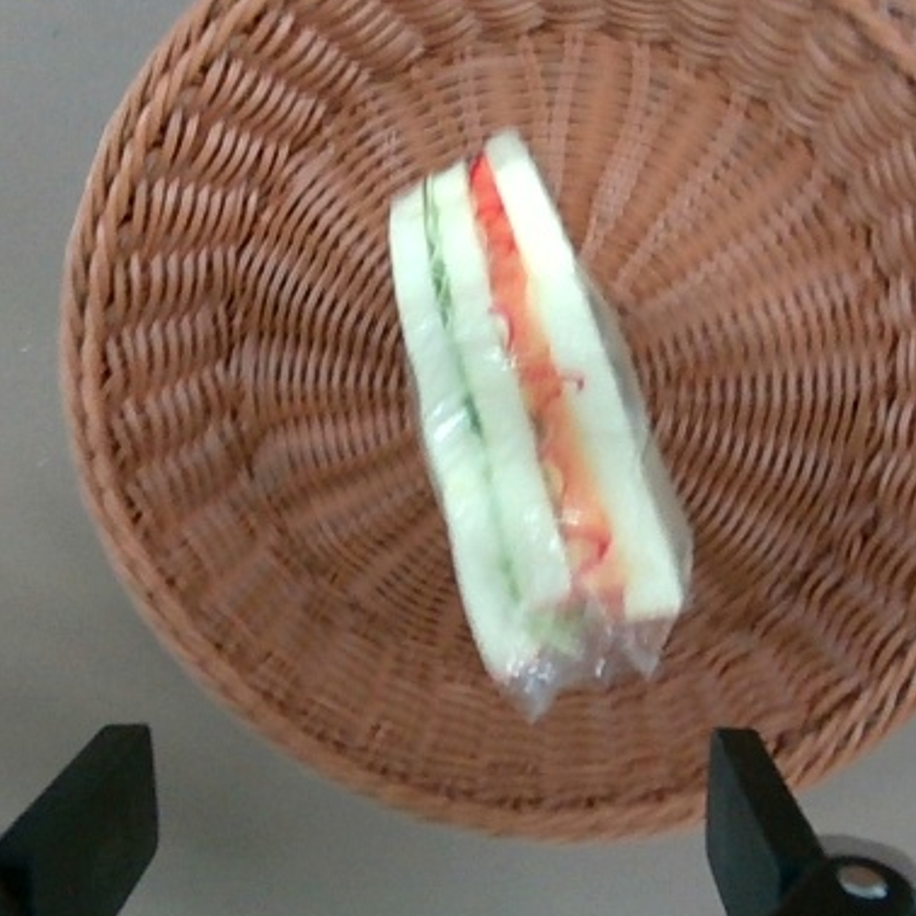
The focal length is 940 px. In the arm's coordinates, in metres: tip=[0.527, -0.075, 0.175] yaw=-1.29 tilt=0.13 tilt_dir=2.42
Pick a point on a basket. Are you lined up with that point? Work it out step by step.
Basket: pixel (212, 260)
Spot straight below the gripper: (478, 618)
Gap right in the image ≈ -0.100 m
Gap up in the image ≈ 0.076 m
Image right, in the arm's axes = (cos(yaw), sin(yaw)) = (cos(-1.29), sin(-1.29)) = (0.277, -0.961)
Image up, in the arm's axes = (-sin(yaw), cos(yaw)) = (0.961, 0.277)
Move = gap right × image right + gap up × image up = -0.100 × (0.277, -0.961) + 0.076 × (0.961, 0.277) = (0.045, 0.117) m
New position = tip + move = (0.527, -0.075) + (0.045, 0.117) = (0.572, 0.042) m
Length of the move = √(0.045² + 0.117²) = 0.125 m
Lined up (within 0.02 m)? 0.125 ≥ 0.02, so no
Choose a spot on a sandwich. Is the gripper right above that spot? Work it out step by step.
Sandwich: pixel (534, 430)
Spot straight below the gripper: (478, 618)
Gap right in the image ≈ 0.011 m
Gap up in the image ≈ 0.038 m
Image right, in the arm's axes = (cos(yaw), sin(yaw)) = (cos(-1.29), sin(-1.29)) = (0.277, -0.961)
Image up, in the arm's axes = (-sin(yaw), cos(yaw)) = (0.961, 0.277)
Move = gap right × image right + gap up × image up = 0.011 × (0.277, -0.961) + 0.038 × (0.961, 0.277) = (0.040, 0.000) m
New position = tip + move = (0.527, -0.075) + (0.040, 0.000) = (0.567, -0.075) m
Length of the move = √(0.040² + 0.000²) = 0.040 m
Lined up (within 0.02 m)? 0.040 ≥ 0.02, so no
